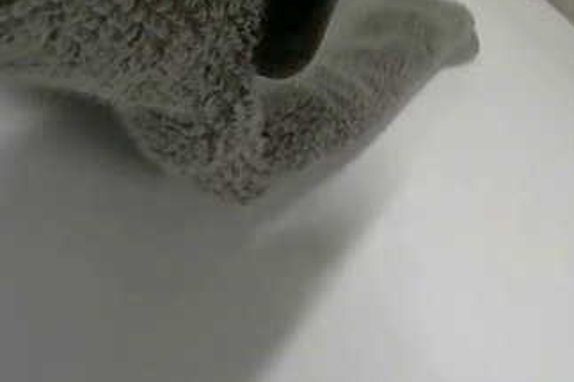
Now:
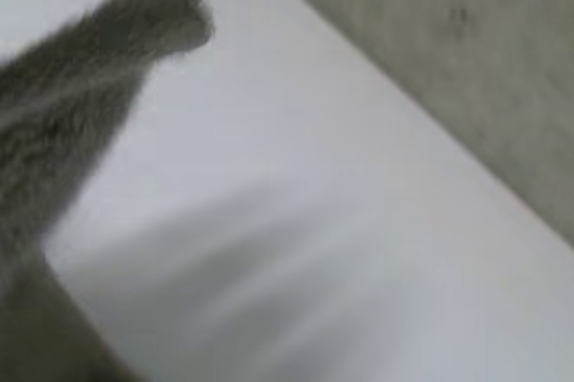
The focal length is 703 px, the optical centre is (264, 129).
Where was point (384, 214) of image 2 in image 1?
[482, 11]
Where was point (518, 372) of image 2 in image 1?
out of view
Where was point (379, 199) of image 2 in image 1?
[475, 1]
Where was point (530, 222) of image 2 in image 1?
[569, 28]
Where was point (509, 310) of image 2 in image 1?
out of view
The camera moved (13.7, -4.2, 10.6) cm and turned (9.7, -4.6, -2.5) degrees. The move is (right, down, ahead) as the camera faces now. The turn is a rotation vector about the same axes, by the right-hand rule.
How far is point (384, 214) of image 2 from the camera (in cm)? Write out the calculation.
Same point in image 1: (482, 11)
Lens distortion: small
Without the rotation = (482, 11) rotated by (-9.7, 4.6, 2.5) degrees = (545, 140)
Shift in x = 545 − 384 = 161 px
Pixels from centre = 545 − 264 = 281 px
Depth = (focal length × move right − pixels from centre × move ahead) ÷ shift = (703 × 13.7 − 281 × 10.6) ÷ 161 = (9631.1 − 2978.6) ÷ 161 = 6652.5 ÷ 161 = 41.3 cm
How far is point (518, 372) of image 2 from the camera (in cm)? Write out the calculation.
Same point in image 1: out of view, so can't triangulate
Depth ≈ 36.1 cm
